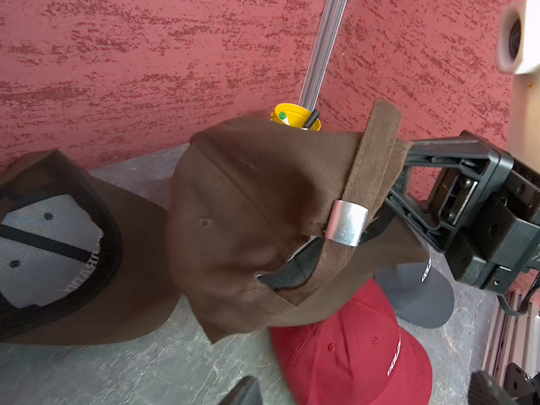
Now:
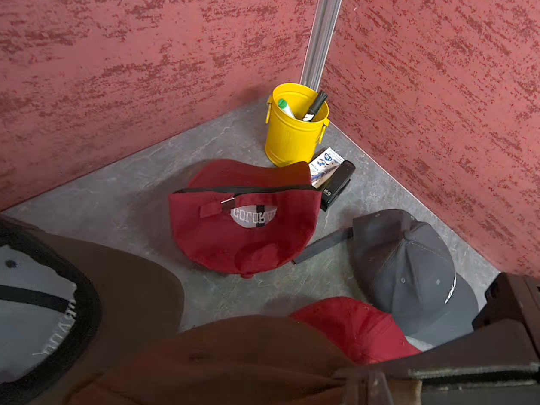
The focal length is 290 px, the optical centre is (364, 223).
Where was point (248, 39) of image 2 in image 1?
[256, 69]
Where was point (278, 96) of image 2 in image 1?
[279, 111]
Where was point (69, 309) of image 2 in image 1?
[91, 259]
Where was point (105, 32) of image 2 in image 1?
[151, 46]
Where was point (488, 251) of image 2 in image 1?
hidden
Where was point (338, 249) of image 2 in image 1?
hidden
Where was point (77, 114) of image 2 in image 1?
[117, 108]
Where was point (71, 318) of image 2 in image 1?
[92, 266]
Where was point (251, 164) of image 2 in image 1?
hidden
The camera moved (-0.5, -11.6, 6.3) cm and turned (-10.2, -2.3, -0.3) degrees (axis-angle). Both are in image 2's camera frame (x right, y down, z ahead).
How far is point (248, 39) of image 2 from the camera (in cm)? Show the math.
Match in image 1: (256, 69)
Lens distortion: small, but non-square pixels can throw off triangulation
Estimated depth ≈ 49.5 cm
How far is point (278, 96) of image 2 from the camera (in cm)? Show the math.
Match in image 1: (279, 111)
Lens distortion: small, but non-square pixels can throw off triangulation
Estimated depth ≈ 49.2 cm
